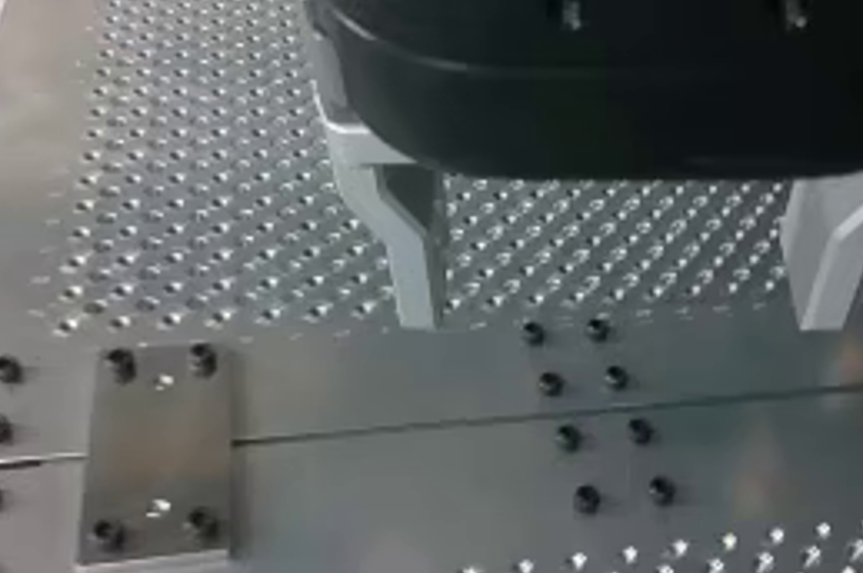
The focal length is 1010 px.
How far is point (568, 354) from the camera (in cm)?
44.8
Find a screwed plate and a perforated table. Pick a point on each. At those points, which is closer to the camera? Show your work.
Screwed plate: pixel (158, 448), depth: about 37.4 cm
Perforated table: pixel (164, 78), depth: about 56.8 cm
Comparison: 37.4 < 56.8
Closer to the camera: screwed plate
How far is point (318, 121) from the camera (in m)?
0.558
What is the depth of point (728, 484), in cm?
40.4
